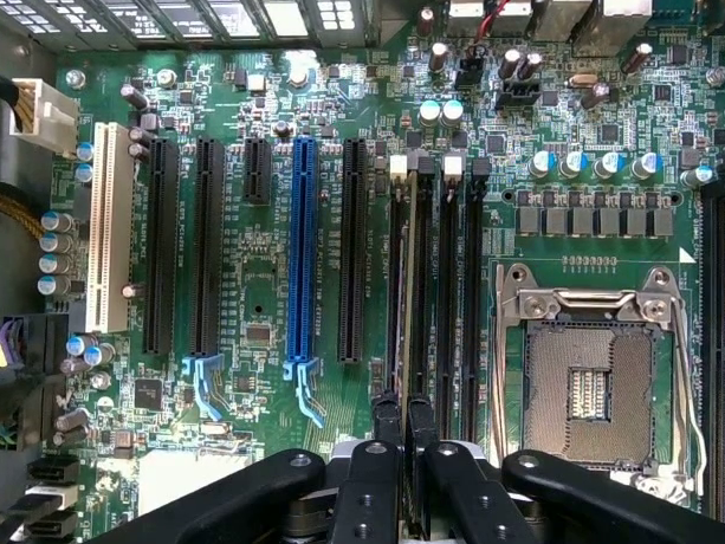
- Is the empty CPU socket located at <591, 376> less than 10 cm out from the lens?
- No.
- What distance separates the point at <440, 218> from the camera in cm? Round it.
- Roughly 19 cm.
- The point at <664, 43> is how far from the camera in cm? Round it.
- Roughly 19 cm.
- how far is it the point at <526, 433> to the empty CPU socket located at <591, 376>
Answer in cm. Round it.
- Roughly 3 cm.
